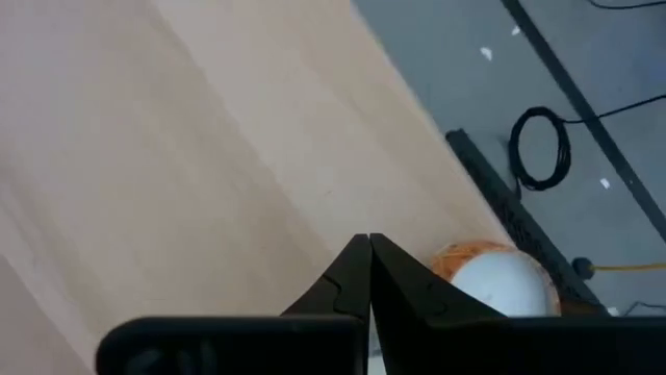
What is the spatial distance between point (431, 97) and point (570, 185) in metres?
0.67

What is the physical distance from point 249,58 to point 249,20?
2.2 cm

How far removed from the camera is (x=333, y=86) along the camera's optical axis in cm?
18.2

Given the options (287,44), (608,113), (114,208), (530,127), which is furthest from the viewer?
(608,113)

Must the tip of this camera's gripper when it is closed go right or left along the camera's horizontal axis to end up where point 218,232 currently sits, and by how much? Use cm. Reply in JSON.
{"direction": "left", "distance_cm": 6.7}

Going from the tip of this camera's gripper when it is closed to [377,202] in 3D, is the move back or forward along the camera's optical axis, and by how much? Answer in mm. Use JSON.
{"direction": "forward", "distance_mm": 70}

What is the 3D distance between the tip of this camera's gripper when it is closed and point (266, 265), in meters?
0.07

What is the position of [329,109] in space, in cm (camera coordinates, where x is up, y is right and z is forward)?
(4.3, -0.3, 18.0)

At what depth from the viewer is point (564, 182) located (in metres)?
1.32

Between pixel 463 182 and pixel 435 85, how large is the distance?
1190mm

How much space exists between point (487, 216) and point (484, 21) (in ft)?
4.71

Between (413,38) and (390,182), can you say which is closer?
(390,182)

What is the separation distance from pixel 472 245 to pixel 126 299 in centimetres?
16.4

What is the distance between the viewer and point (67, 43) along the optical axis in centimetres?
16.2

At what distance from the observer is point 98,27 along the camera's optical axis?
0.17 metres

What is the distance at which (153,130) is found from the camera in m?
0.17

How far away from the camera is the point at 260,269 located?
0.17 meters

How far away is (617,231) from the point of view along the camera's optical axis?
1353 millimetres

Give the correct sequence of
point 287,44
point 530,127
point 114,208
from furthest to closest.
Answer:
point 530,127
point 287,44
point 114,208

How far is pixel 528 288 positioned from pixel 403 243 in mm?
60

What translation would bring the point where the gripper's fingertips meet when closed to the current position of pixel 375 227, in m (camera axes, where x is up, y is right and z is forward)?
(-0.001, 0.011, 0.068)

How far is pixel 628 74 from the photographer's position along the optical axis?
143.1cm

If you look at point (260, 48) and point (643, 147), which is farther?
point (643, 147)

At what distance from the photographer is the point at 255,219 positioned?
169 mm

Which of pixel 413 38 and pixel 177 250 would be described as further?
pixel 413 38

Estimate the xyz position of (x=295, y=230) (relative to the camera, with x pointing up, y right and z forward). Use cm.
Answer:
(-2.0, -2.0, 17.1)

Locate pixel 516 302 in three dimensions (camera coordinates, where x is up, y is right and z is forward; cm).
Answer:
(-4.9, 8.0, 14.7)
